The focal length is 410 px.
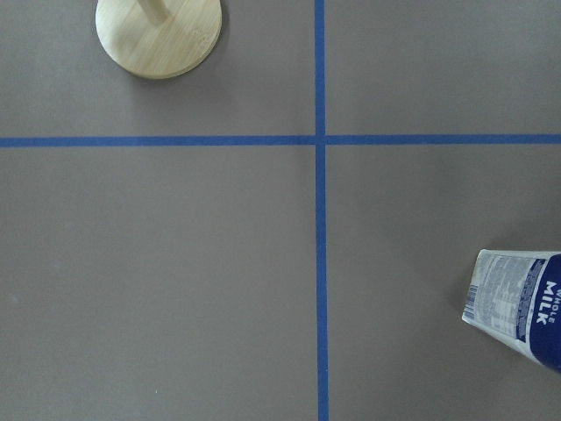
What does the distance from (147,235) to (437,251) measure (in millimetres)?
282

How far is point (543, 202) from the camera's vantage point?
396 millimetres

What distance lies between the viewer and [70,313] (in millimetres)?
392

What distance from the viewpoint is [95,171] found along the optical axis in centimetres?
40.4

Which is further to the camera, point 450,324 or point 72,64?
point 72,64

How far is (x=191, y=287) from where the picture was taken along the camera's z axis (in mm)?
393

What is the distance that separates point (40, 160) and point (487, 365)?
47.7 cm

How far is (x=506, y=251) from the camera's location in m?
0.358

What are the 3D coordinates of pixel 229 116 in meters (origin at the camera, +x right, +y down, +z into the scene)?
(-0.052, -0.096, 0.407)

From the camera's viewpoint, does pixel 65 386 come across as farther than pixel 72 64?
No

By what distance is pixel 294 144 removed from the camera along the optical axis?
1.325ft

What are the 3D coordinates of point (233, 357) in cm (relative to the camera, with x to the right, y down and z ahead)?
(-4.5, 13.7, 38.7)

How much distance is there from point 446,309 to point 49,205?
39.9cm

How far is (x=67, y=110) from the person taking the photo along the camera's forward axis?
409 millimetres

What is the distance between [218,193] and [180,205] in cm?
4.0

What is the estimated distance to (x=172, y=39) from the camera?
0.403m

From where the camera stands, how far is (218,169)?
0.403 meters

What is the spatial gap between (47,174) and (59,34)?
0.475ft

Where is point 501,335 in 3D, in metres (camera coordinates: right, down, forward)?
(0.175, 0.097, 0.323)

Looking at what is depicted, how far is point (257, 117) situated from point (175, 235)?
14.2cm
